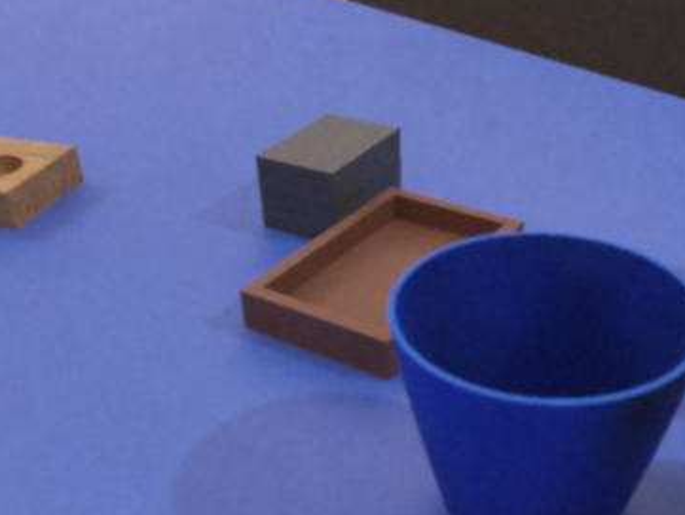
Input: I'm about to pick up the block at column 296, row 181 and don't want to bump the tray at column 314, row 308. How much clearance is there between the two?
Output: 0.5 cm
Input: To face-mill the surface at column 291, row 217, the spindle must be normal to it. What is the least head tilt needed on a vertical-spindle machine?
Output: 90 deg
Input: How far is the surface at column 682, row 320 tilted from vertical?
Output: 9 deg
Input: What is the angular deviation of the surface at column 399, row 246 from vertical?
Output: 90 deg
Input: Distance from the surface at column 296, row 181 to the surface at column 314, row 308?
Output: 6.3 cm
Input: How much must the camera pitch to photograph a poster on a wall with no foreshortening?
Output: 29 deg
